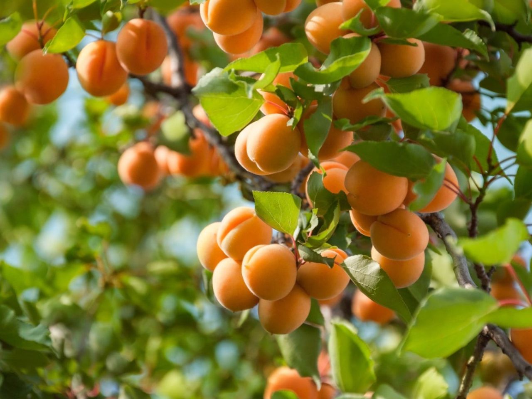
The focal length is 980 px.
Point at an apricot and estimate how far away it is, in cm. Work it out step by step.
Position in the image: (374, 189)
Opposite edges: (345, 180), (403, 199)
Apparent span = √((403 − 345)² + (199 − 180)²) = 61 px
Real span ≈ 4.4 cm
Distance = focal length × real span ÷ apparent span = 980 × 4.4 ÷ 61 = 70.7 cm
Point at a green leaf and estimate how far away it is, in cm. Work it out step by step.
Position in the image: (396, 158)
Opposite edges: (347, 147), (432, 166)
Apparent span = √((432 − 347)² + (166 − 147)²) = 87 px
Real span ≈ 6.0 cm
Distance = focal length × real span ÷ apparent span = 980 × 6.0 ÷ 87 = 67.6 cm
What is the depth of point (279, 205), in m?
0.742
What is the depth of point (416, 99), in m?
0.650
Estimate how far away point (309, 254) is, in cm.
72.7
